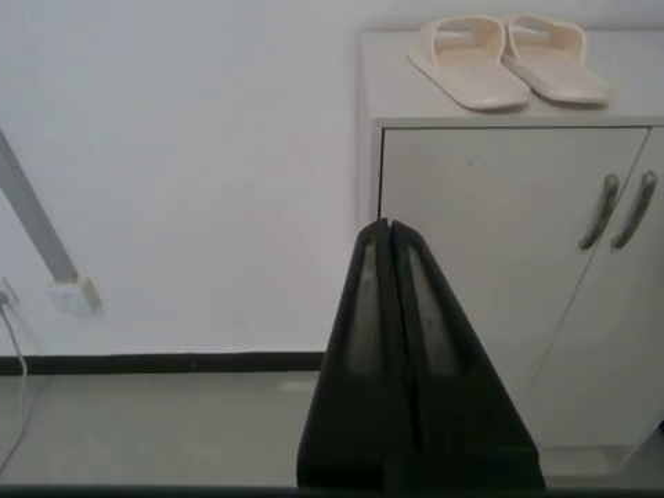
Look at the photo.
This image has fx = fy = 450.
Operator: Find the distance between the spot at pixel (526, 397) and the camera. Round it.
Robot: About 0.58m
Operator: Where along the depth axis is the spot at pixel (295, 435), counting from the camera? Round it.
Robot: About 0.79m
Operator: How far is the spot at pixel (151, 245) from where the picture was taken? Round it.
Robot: About 0.70m
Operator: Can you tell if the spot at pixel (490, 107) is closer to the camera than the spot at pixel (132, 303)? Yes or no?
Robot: Yes
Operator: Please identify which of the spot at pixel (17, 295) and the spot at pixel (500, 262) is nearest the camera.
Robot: The spot at pixel (500, 262)
